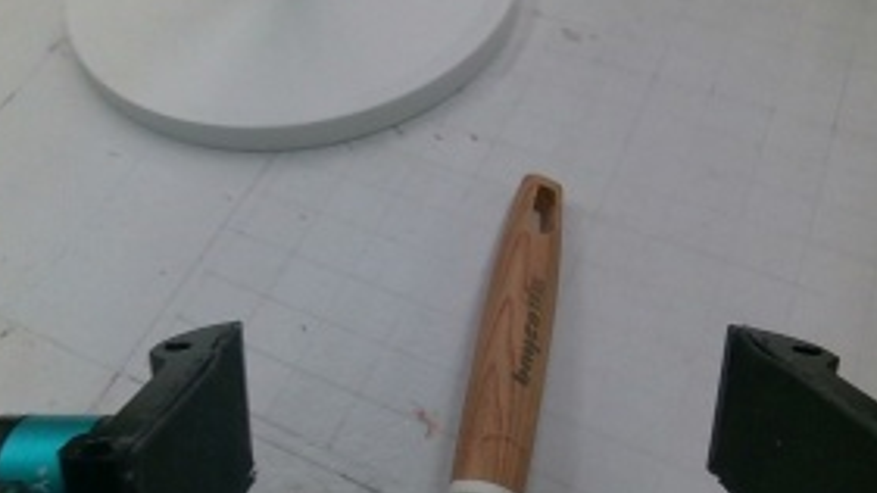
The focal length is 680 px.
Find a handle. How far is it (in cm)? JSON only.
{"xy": [504, 391], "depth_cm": 19.2}
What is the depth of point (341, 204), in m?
0.26
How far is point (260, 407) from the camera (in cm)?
21.9
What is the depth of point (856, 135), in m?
0.26
